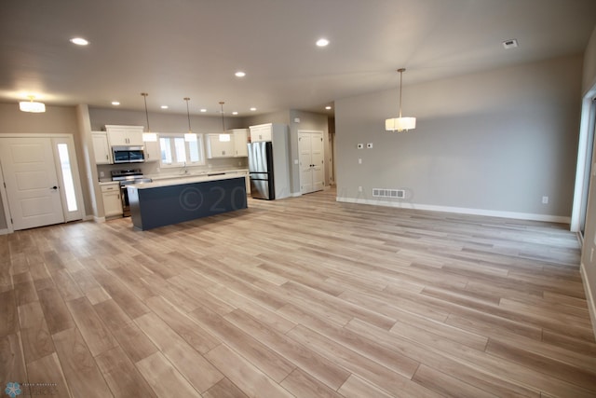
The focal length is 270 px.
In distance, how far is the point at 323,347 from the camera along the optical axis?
6.81ft

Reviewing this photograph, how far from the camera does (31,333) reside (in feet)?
7.93

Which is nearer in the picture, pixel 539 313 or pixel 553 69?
pixel 539 313

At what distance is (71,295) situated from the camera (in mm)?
3062

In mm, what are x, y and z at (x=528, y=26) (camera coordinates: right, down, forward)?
(2772, -2072, 3232)

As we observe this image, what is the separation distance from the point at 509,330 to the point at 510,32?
138 inches

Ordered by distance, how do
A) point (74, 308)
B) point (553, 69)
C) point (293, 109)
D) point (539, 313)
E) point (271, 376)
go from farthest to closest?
1. point (293, 109)
2. point (553, 69)
3. point (74, 308)
4. point (539, 313)
5. point (271, 376)

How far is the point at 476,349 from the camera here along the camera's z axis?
6.50 ft

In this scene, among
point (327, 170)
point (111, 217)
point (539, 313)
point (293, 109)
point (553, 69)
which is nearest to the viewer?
point (539, 313)

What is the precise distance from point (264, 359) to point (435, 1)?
348 cm

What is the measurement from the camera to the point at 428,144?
6.04 metres

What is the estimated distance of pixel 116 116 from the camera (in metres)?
7.32

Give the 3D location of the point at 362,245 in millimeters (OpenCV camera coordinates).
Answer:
(1003, 721, 4164)

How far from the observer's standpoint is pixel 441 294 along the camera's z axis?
2.73 metres

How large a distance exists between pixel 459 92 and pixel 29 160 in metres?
9.56

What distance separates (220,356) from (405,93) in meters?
6.30

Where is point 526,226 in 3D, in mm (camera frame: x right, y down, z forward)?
(4030, 476, 4738)

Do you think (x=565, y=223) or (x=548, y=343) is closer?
(x=548, y=343)

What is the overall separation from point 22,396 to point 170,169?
24.4 ft

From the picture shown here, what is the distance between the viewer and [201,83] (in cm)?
502

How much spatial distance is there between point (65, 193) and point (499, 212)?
9897 millimetres

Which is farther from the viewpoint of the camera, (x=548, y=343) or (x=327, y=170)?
(x=327, y=170)

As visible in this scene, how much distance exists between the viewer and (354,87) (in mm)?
5941
